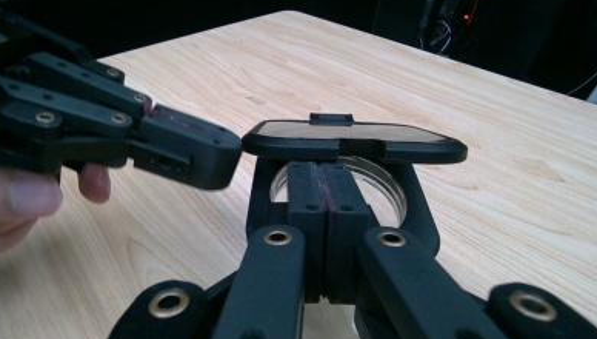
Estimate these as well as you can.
Query: Depth reading at point (530, 23)? Answer in a sentence.
Result: Point (530, 23) has a depth from the camera of 50.8 in.
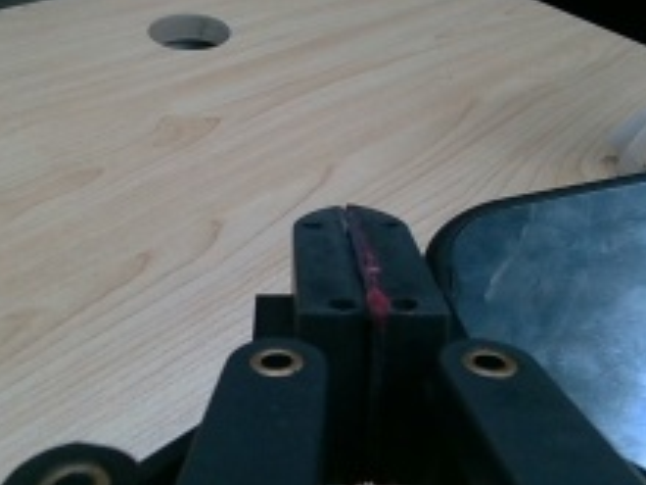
Query: Depth reading at point (568, 54)? Answer in a sentence.
Result: Point (568, 54) has a depth from the camera of 16.4 in.
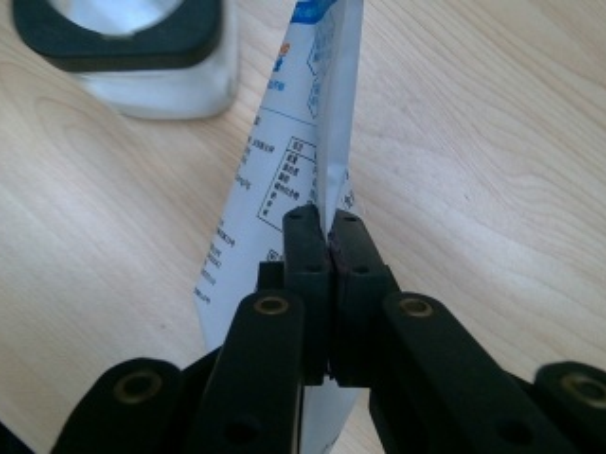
Query: Depth reading at point (459, 258)? Answer in a sentence.
Result: Point (459, 258) has a depth from the camera of 9.0 in.
